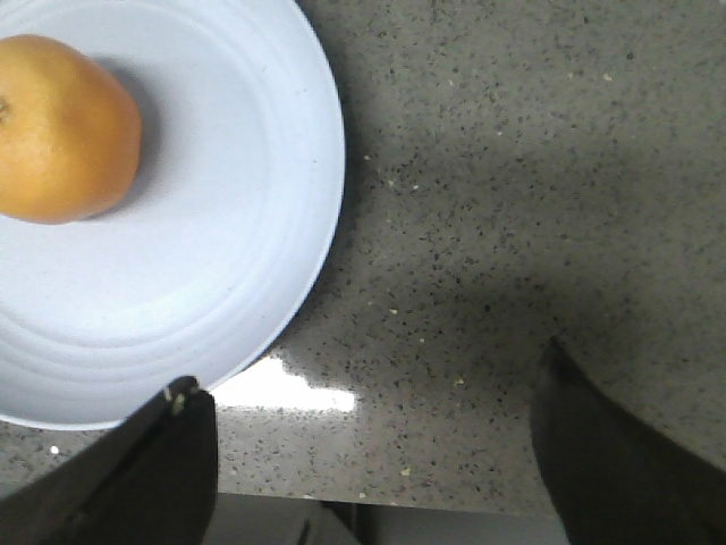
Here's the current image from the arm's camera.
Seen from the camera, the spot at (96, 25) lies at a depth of 27.0 cm.
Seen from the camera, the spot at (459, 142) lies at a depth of 26.8 cm.
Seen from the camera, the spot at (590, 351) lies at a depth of 25.8 cm.
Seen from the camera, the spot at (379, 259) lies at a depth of 26.6 cm.
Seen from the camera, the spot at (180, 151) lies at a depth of 26.9 cm.
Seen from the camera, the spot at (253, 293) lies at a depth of 25.5 cm.
